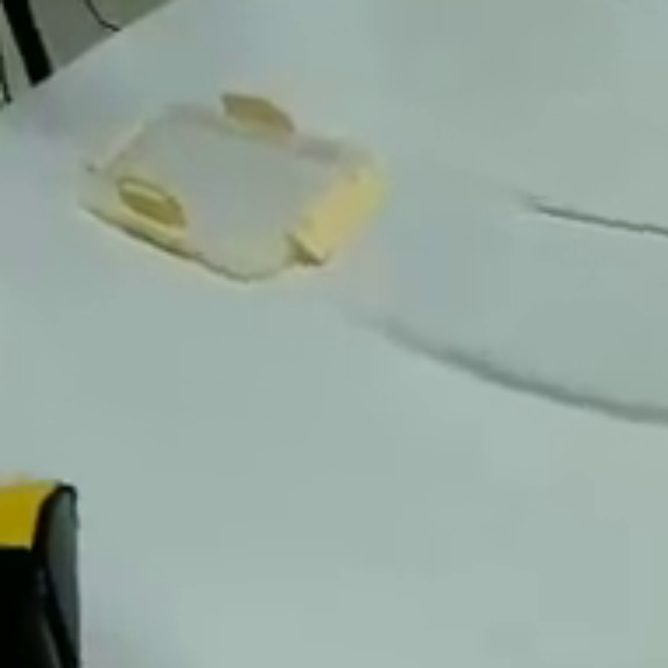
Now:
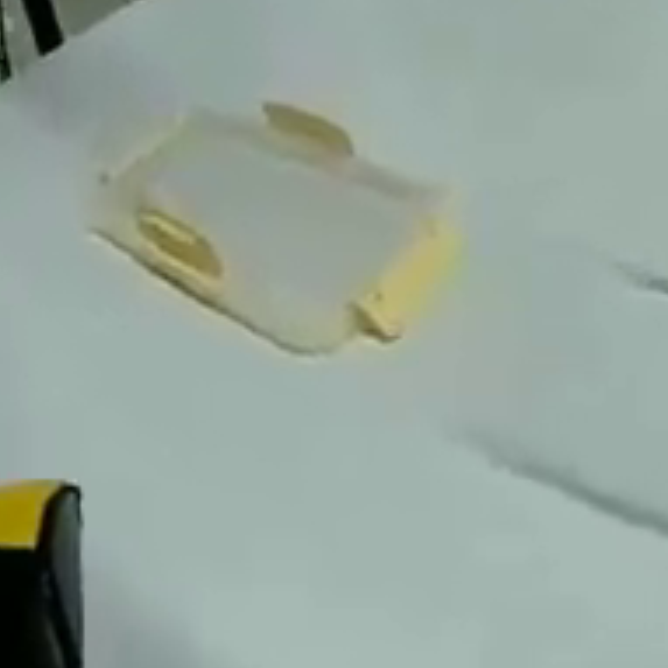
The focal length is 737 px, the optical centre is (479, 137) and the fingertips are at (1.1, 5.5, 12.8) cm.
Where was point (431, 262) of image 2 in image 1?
[357, 202]
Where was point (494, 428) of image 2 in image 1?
[412, 326]
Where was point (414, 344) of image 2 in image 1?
[342, 266]
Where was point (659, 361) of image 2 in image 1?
[557, 269]
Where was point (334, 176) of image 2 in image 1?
[280, 150]
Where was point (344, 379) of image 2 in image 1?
[282, 298]
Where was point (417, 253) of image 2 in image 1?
[342, 194]
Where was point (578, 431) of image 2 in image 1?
[480, 324]
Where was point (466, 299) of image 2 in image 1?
[390, 230]
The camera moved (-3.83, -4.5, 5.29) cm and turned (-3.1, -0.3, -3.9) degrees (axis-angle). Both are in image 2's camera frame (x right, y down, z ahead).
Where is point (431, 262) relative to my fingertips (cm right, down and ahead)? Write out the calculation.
Match in image 1: (357, 202)
Lens distortion: small
With the camera's turn undone = (357, 202) rotated by (3.1, 0.3, 3.9) degrees = (359, 154)
Disparity in y = 154 − 262 = -108 px
Pixels from centre = 154 − 137 = 17 px
Depth = (focal length × move down − pixels from centre × move ahead) / disparity = (737 × (-4.5) − 17 × 5.29) / (-108) = (-3316.5 − 89.93) / (-108) = -3406.43 / (-108) = 31.5 cm
Right of the camera = (x − centre x) × depth / focal length = (431 − 479) × 31.5 / 737 = -2.1 cm
Down from the camera = (y − centre y) × depth / focal length = (262 − 137) × 31.5 / 737 = 5.3 cm
From the fingertips = (right, down, depth) − fingertips = (-2.1, 5.3, 31.5) − (1.1, 5.5, 12.8) = (-3.2, -0.2, 18.7) cm
Between the fingers? no
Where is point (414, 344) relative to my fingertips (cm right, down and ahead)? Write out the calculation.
Match in image 1: (342, 266)
Lens distortion: small
With the camera's turn undone = (342, 266) rotated by (3.1, 0.3, 3.9) degrees = (340, 216)
Disparity in y = 216 − 344 = -128 px
Pixels from centre = 216 − 137 = 79 px
Depth = (focal length × move down − pixels from centre × move ahead) / disparity = (737 × (-4.5) − 79 × 5.29) / (-128) = (-3316.5 − 417.91) / (-128) = -3734.41 / (-128) = 29.2 cm
Right of the camera ≈ -2.6 cm
Down from the camera ≈ 8.5 cm
From the fingertips = (right, down, depth) − fingertips = (-2.6, 8.5, 29.2) − (1.1, 5.5, 12.8) = (-3.7, 3.0, 16.4) cm
Between the fingers? no
